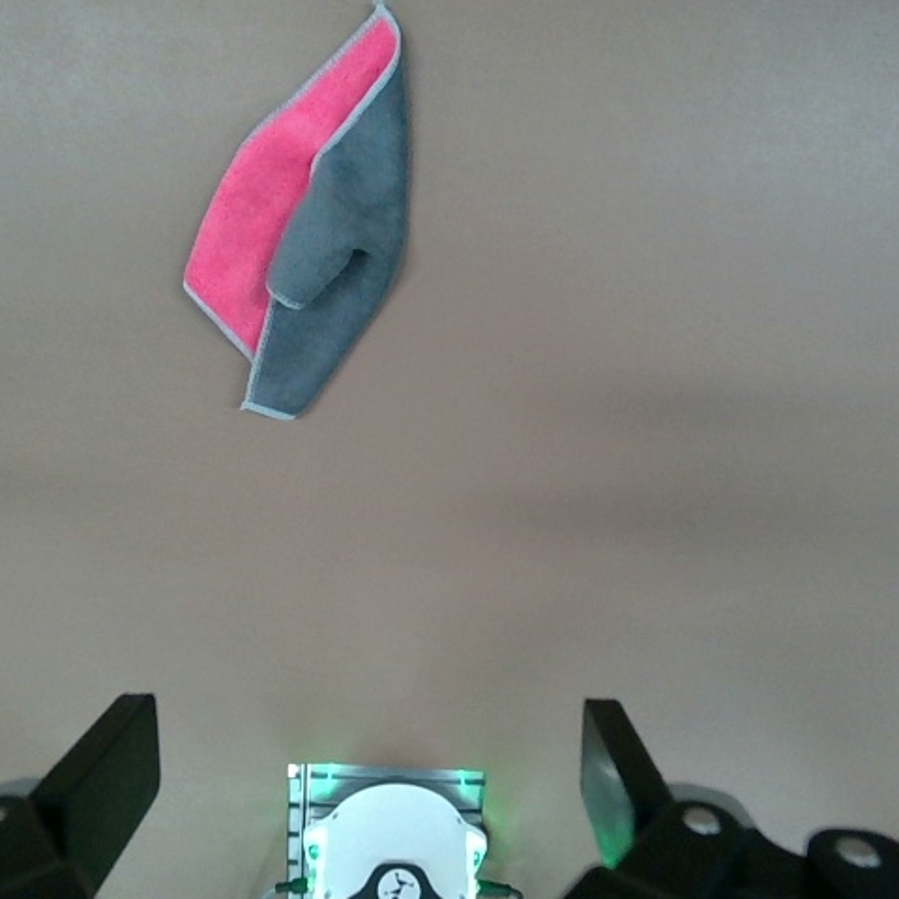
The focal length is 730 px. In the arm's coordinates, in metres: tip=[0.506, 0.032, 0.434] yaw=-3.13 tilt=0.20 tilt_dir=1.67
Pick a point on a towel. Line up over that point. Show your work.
Towel: at (298, 248)
Going straight down, the gripper lands at: (396, 356)
Error right in the image: about -0.068 m
Error up in the image: about 0.087 m
Image right, in the arm's axes = (cos(yaw), sin(yaw)) = (cos(-3.13), sin(-3.13)) = (-1.000, -0.012)
Image up, in the arm's axes = (-sin(yaw), cos(yaw)) = (0.012, -1.000)
Move = error right * image right + error up * image up = -0.068 * (-1.000, -0.012) + 0.087 * (0.012, -1.000) = (0.069, -0.086) m
New position = tip + move = (0.506, 0.032) + (0.069, -0.086) = (0.575, -0.054) m
Length of the move = sqrt(0.069^2 + (-0.086)^2) = 0.110 m
Already lined up (within 0.02 m)? 0.110 >= 0.02, so no
